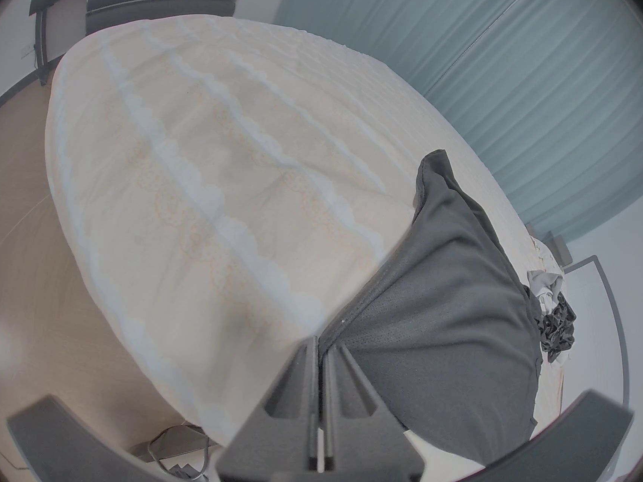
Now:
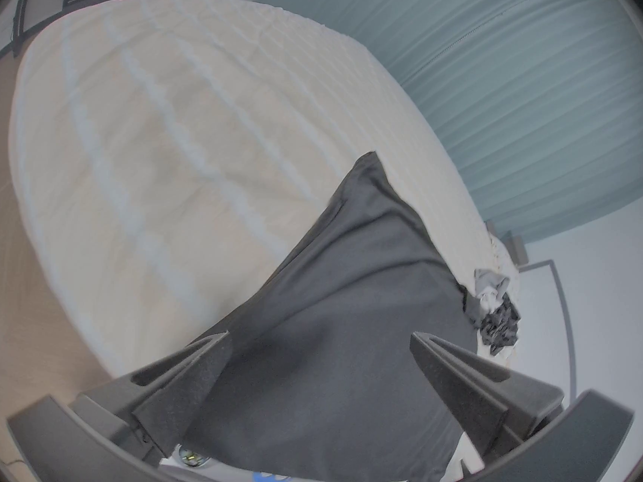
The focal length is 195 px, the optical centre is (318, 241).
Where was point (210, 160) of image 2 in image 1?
[287, 150]
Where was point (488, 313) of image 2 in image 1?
[546, 315]
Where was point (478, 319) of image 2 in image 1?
[540, 320]
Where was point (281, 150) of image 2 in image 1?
[350, 147]
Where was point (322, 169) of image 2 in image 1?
[390, 167]
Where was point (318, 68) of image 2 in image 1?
[354, 82]
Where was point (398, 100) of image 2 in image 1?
[425, 110]
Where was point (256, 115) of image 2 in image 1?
[318, 116]
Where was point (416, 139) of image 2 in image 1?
[452, 145]
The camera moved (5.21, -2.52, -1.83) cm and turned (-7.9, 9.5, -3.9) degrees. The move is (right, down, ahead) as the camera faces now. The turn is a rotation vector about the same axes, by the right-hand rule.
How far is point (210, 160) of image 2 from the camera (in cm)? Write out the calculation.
Same point in image 1: (287, 150)
Lens distortion: too large to triangulate
Depth by eye ~ 15.0 cm
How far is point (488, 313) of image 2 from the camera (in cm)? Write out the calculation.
Same point in image 1: (546, 315)
Lens distortion: too large to triangulate
Depth by eye ~ 48.2 cm
